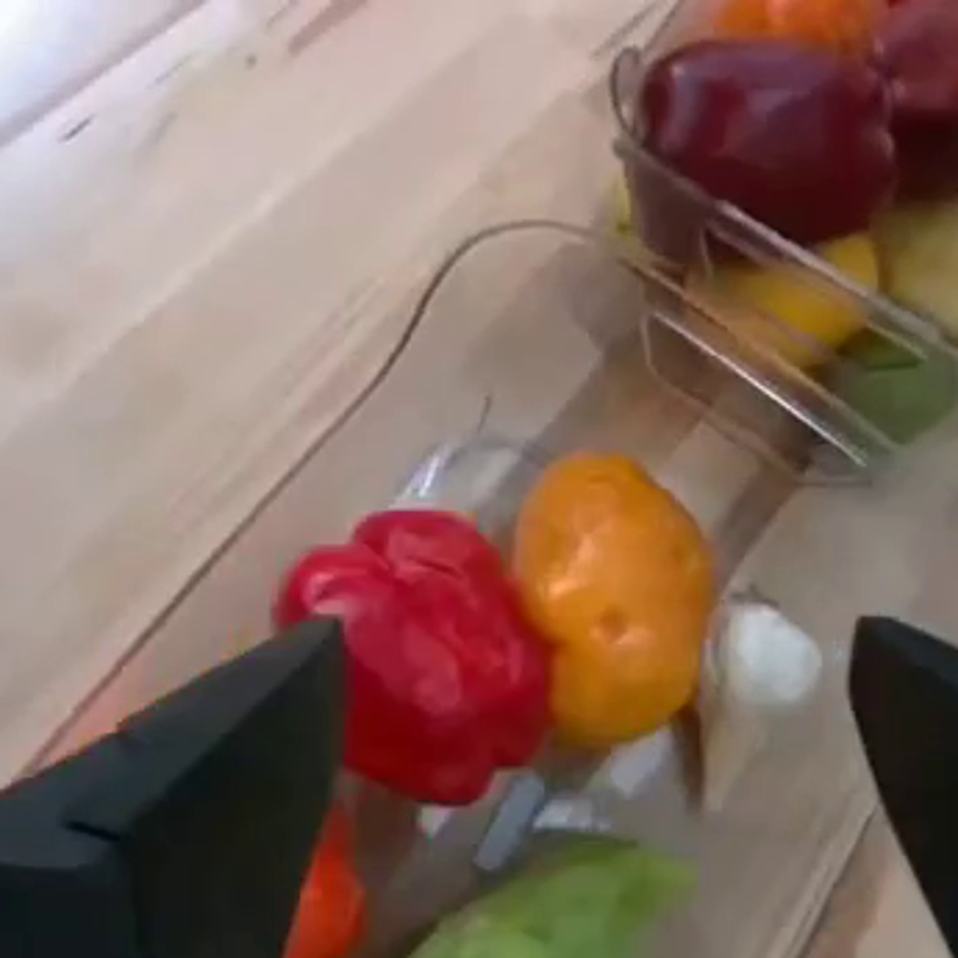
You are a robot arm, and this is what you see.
Query: Estimate from the photo: is the white garlic at x=762, y=662 within 8cm of the gripper's fingertips in a straight line?
Result: no
Query: Holding the red pepper at x=440, y=653 in place, does the gripper have to shift left to align with it horizontally?
Result: yes
